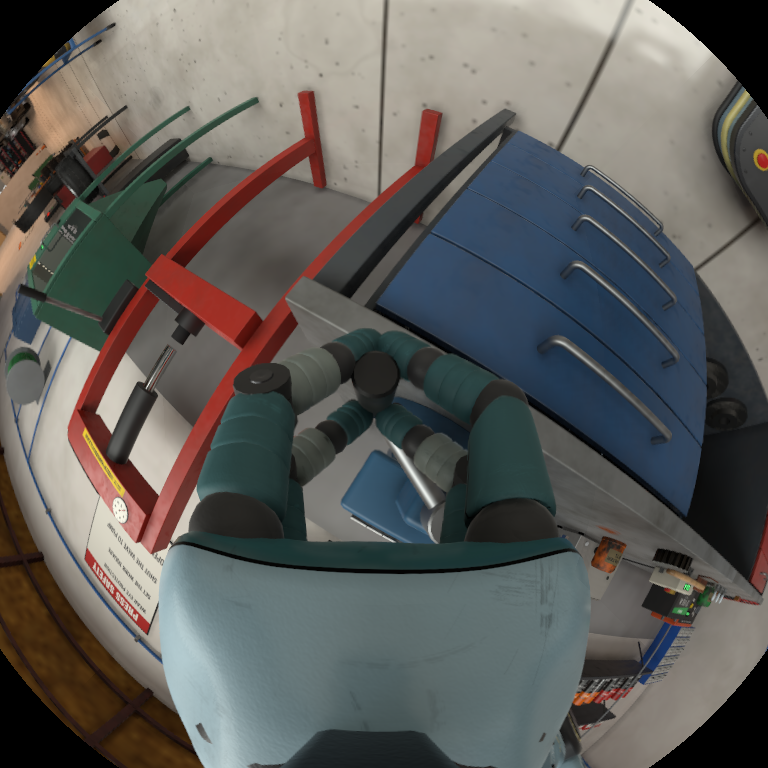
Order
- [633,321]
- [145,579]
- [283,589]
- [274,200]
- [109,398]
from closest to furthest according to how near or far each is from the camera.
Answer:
[283,589], [633,321], [145,579], [109,398], [274,200]

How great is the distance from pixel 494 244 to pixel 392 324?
7.95 inches

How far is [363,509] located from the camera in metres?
0.233

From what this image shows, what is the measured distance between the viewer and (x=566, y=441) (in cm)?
24.5

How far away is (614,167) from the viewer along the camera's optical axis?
0.447 m

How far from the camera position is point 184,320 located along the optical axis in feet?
2.134

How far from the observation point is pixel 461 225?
1.096 feet

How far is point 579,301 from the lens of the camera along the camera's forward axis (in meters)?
0.314

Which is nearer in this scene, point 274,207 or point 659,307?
point 659,307

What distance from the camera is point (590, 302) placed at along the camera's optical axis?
0.315 meters

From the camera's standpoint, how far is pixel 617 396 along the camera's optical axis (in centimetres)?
28.2

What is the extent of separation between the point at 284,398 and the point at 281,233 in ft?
4.473

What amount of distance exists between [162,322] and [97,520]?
3.566 feet

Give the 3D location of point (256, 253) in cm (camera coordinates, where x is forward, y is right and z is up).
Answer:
(110.8, -58.7, 60.1)

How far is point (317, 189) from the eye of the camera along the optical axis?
122.5 cm

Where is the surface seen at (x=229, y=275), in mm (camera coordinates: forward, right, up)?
(1077, -700, 492)

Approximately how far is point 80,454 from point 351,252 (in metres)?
1.056

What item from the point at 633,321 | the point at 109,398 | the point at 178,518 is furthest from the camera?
the point at 109,398

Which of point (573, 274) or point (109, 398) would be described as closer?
point (573, 274)

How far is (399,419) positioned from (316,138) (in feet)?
4.583

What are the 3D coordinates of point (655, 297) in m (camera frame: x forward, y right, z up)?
(0.334, 0.510, 0.162)

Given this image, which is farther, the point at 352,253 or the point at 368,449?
the point at 368,449

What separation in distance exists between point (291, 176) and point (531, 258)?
1.549 meters
